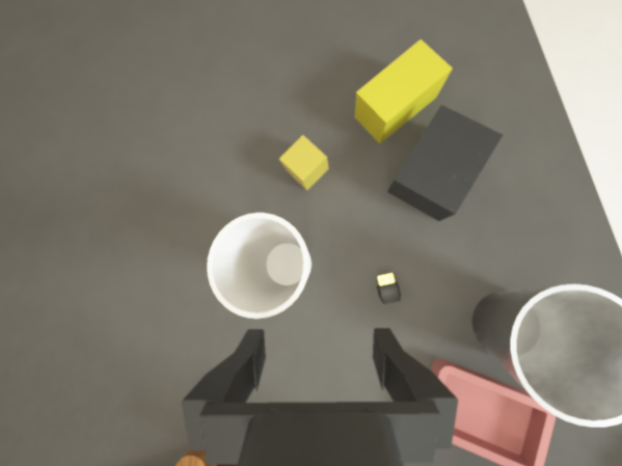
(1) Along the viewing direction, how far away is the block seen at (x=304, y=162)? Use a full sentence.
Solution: Relative to the camera, the block seen at (x=304, y=162) sits at a depth of 24.4cm.
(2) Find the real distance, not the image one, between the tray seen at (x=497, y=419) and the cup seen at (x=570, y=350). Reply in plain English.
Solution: Straight-line distance, the tray seen at (x=497, y=419) to the cup seen at (x=570, y=350): 8.6cm.
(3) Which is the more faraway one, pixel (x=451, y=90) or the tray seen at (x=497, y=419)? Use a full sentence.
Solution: Of pixel (x=451, y=90) and the tray seen at (x=497, y=419), the more distant from the viewpoint is pixel (x=451, y=90).
